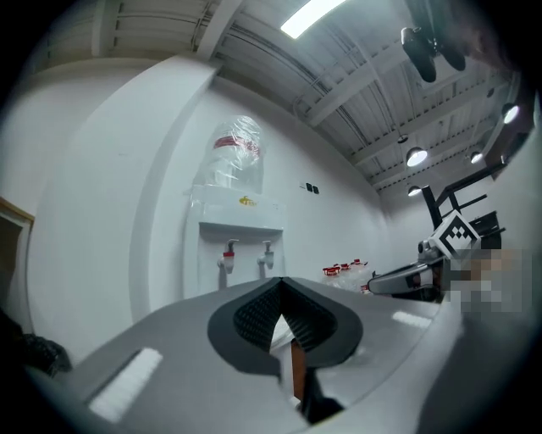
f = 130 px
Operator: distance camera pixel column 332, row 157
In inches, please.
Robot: 91.5
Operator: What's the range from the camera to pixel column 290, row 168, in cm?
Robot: 132.5
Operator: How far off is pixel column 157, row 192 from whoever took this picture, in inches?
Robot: 21.4
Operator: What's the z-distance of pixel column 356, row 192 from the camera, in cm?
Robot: 262.6
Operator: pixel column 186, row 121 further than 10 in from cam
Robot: Yes.
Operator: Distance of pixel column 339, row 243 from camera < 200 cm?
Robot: Yes.
